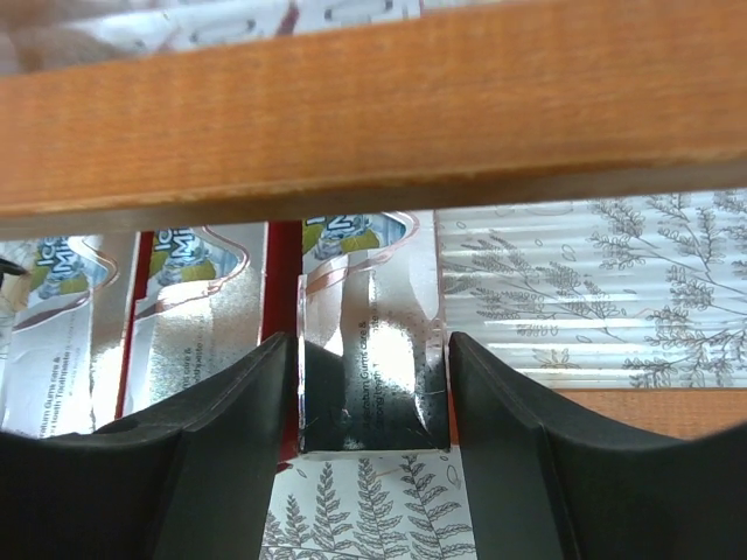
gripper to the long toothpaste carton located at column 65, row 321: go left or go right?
Left
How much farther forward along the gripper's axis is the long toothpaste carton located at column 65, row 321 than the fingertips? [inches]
0.3 inches
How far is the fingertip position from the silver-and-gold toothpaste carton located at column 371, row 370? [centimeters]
1.8 centimeters
